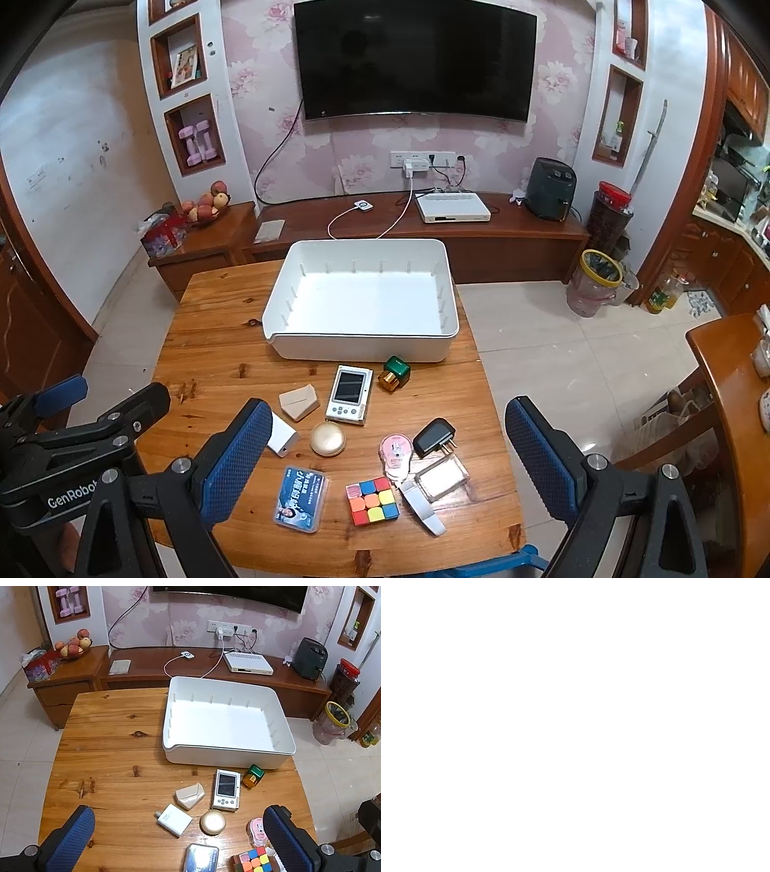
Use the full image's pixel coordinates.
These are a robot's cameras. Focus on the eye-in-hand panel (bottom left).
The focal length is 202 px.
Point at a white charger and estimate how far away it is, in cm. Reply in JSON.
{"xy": [175, 819], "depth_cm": 36.5}
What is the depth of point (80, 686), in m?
1.022
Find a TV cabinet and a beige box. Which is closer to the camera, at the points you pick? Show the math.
TV cabinet: at (215, 674), depth: about 115.7 cm
Beige box: at (190, 794), depth: about 39.9 cm
Compare the depths: 39.9 < 115.7
Closer: beige box
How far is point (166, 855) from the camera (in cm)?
34.7
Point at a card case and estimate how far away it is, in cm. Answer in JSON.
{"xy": [200, 866], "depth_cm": 30.9}
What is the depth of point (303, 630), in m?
1.151
